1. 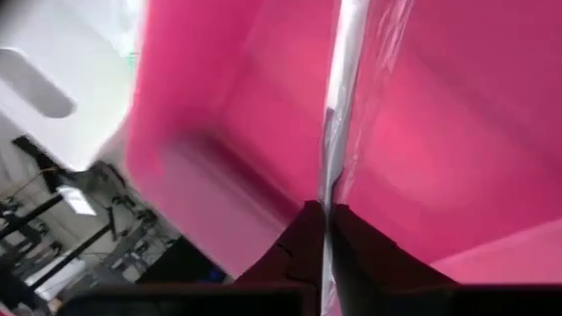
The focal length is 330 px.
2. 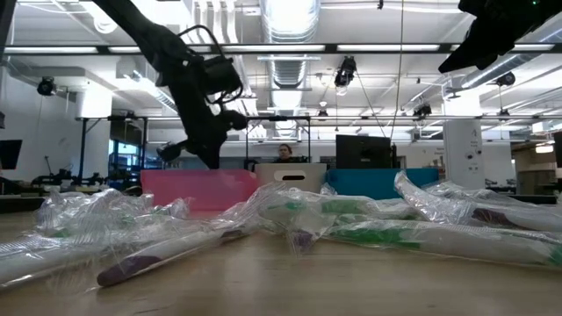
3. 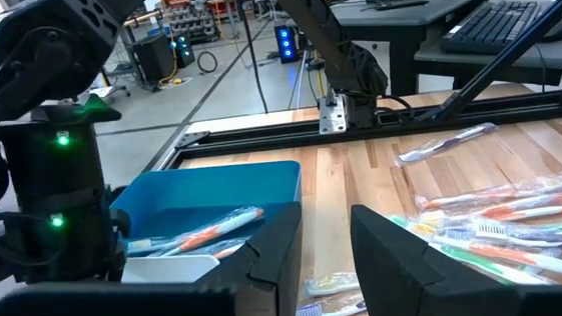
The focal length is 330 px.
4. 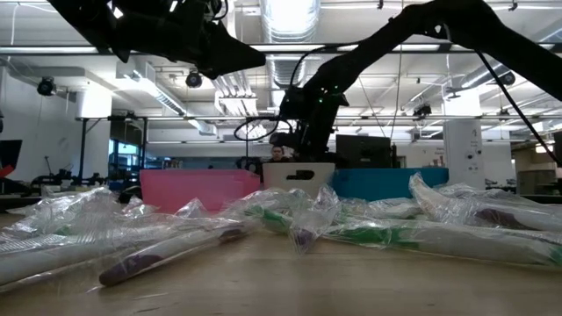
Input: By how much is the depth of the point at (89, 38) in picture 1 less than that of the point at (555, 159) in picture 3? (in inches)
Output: 9.1 in
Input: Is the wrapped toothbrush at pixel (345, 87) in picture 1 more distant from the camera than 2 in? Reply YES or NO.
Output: YES
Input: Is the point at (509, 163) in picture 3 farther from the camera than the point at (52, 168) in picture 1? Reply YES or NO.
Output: NO
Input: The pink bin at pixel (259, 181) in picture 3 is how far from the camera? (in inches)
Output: approx. 18.4 in
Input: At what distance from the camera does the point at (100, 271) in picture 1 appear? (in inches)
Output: approx. 95.5 in
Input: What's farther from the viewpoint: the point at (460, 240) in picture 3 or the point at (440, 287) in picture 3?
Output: the point at (460, 240) in picture 3
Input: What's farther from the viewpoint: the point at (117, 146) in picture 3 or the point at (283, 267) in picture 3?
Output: the point at (117, 146) in picture 3
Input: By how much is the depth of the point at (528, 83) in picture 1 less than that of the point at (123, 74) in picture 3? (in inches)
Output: 180.7 in
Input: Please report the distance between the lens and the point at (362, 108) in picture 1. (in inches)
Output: approx. 6.2 in
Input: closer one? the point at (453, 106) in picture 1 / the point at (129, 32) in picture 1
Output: the point at (453, 106) in picture 1
